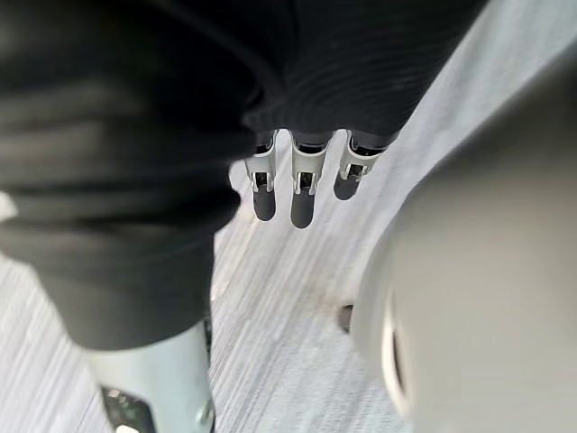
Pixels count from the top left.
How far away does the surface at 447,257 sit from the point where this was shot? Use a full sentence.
The surface at 447,257 has a depth from the camera of 137 millimetres.
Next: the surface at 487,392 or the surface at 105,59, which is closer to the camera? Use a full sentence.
The surface at 487,392 and the surface at 105,59 differ in depth, and the closer of them is the surface at 105,59.
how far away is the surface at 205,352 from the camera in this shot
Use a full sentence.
The camera is separated from the surface at 205,352 by 64 millimetres.
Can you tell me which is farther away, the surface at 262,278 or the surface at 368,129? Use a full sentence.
From the camera's viewpoint, the farther of the surface at 262,278 and the surface at 368,129 is the surface at 262,278.
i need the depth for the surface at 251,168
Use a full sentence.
In this image, the depth of the surface at 251,168 is roughly 131 millimetres.
